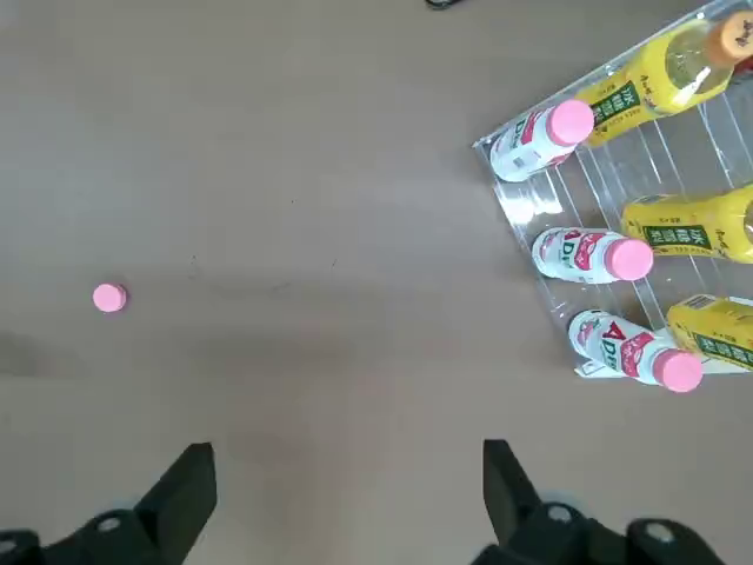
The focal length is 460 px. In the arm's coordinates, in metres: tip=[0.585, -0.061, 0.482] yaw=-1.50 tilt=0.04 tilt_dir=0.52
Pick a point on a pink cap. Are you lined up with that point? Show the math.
Pink cap: at (571, 118)
Going straight down, the gripper lands at: (378, 295)
Error right in the picture ~ 0.178 m
Error up in the picture ~ 0.178 m
Picture right, in the arm's axes = (cos(yaw), sin(yaw)) = (cos(-1.50), sin(-1.50)) = (0.071, -0.997)
Picture up, in the arm's axes = (-sin(yaw), cos(yaw)) = (0.997, 0.071)
Move = error right * picture right + error up * picture up = 0.178 * (0.071, -0.997) + 0.178 * (0.997, 0.071) = (0.190, -0.165) m
New position = tip + move = (0.585, -0.061) + (0.190, -0.165) = (0.775, -0.226) m
Distance to move = sqrt(0.190**2 + (-0.165)**2) = 0.252 m
Lined up (within 0.02 m)? 0.252 >= 0.02, so no
